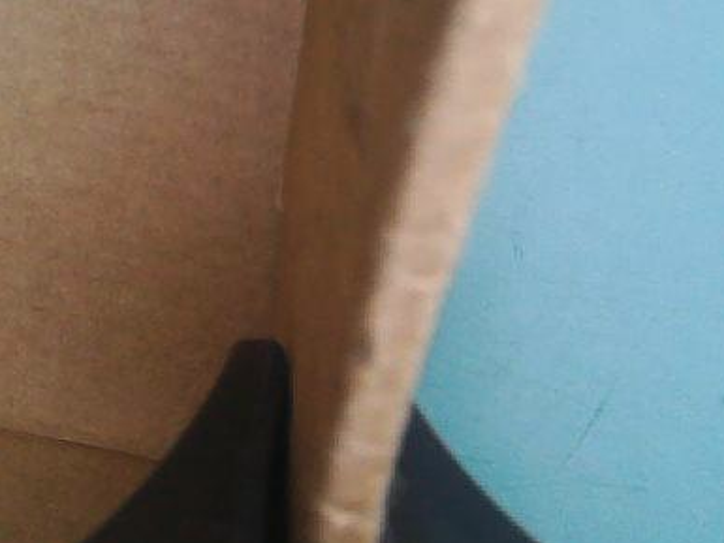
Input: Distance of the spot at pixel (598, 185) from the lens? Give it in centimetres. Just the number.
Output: 29.1
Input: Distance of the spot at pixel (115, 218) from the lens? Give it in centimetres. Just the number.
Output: 17.7
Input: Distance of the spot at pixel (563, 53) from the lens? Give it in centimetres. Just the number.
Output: 28.7
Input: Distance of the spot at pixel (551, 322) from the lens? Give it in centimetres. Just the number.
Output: 29.4
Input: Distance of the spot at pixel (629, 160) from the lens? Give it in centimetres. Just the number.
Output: 29.0
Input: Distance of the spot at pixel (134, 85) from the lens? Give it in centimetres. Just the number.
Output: 17.0
